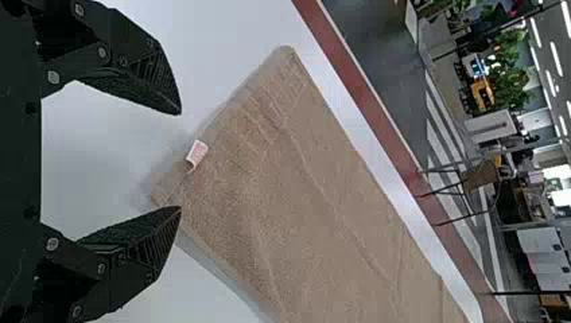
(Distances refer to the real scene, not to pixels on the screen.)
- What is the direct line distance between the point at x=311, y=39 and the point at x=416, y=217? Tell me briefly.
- approx 461 mm
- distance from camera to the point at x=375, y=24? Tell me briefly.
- Its depth is about 4119 mm.
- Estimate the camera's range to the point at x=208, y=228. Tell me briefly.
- It's roughly 274 mm from the lens.
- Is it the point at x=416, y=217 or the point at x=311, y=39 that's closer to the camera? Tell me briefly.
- Going with the point at x=311, y=39.
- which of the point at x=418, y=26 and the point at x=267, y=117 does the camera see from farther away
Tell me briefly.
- That would be the point at x=418, y=26.
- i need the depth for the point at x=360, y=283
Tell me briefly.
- I'd say 425 mm.
